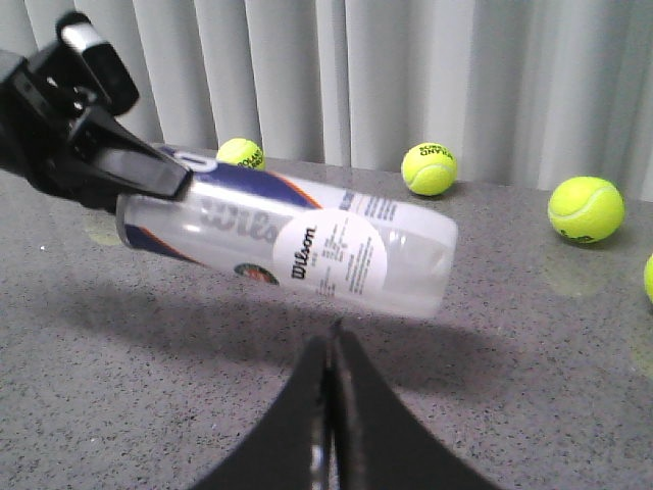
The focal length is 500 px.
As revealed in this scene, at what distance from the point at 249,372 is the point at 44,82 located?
241 mm

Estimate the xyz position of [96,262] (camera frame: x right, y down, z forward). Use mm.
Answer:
(-246, 32, 548)

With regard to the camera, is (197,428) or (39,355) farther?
(39,355)

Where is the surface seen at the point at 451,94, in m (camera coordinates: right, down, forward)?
(0.167, -0.180, 0.656)

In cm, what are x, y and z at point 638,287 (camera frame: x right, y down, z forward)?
(28.0, 4.8, 45.0)

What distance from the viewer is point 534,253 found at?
51.2 cm

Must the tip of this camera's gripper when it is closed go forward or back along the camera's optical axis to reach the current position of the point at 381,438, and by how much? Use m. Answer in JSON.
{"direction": "back", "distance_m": 0.044}

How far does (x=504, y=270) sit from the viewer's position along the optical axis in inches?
19.19

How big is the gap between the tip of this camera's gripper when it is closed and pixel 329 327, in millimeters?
311

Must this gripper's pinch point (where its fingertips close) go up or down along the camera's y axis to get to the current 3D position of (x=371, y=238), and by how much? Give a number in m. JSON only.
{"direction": "up", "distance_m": 0.029}

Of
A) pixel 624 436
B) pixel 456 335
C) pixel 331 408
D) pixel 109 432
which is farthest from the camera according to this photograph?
pixel 456 335

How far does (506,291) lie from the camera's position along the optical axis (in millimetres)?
456

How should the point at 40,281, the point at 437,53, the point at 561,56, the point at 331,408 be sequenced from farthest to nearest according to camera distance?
the point at 437,53 → the point at 561,56 → the point at 40,281 → the point at 331,408

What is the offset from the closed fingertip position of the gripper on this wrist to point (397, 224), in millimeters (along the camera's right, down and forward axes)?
(41, -37, 178)

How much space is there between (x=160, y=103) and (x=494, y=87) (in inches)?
22.76

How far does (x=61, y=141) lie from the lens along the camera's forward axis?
0.31 m

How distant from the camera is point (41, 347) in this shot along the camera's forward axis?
42.3cm

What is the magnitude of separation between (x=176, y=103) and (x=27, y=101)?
62.0cm

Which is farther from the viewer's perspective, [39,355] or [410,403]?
[39,355]

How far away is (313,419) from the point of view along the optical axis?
0.08 m

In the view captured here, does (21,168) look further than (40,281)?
No

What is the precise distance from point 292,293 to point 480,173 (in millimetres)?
359

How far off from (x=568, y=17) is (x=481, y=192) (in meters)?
0.22

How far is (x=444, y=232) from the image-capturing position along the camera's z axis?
0.971 ft

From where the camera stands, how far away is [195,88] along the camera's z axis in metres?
0.87

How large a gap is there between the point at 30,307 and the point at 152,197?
0.26 meters

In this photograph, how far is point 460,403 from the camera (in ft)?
1.12
